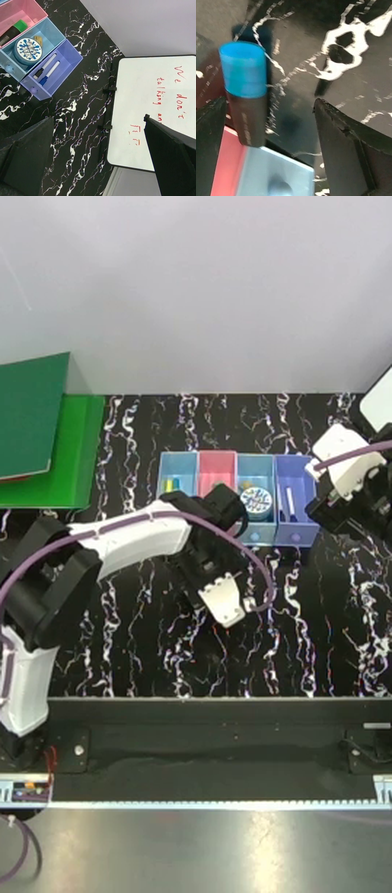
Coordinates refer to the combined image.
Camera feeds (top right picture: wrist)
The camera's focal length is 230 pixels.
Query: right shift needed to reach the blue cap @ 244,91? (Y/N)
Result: N
